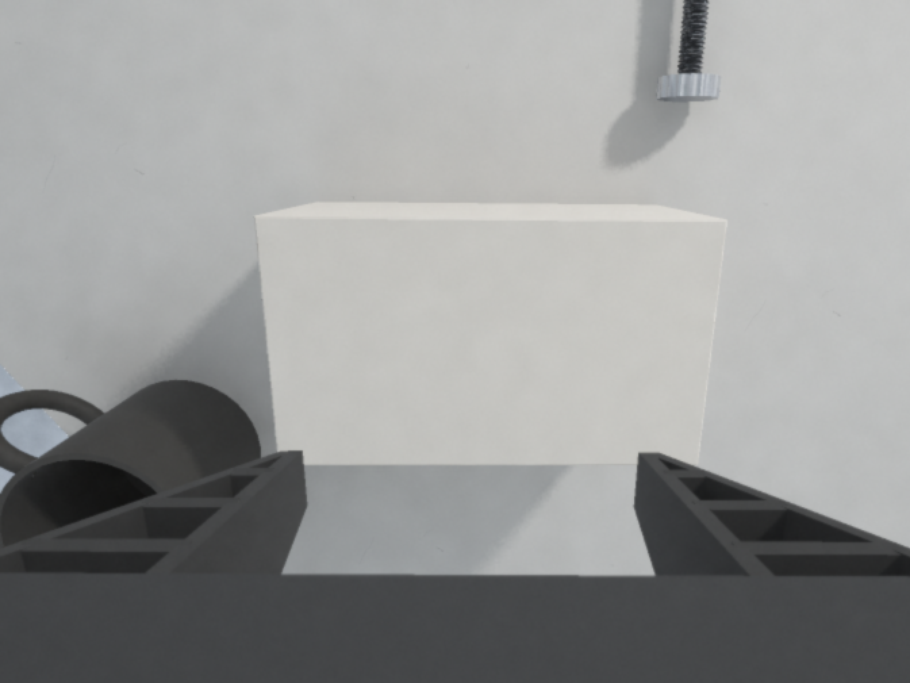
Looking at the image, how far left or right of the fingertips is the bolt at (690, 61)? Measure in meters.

0.098 m to the right

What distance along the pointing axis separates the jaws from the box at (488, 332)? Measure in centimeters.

11.9 cm

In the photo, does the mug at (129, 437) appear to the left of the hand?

Yes

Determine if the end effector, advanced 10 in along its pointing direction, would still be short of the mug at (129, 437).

No

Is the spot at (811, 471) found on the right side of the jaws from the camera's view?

Yes

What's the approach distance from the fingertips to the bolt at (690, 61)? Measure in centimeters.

20.1 cm

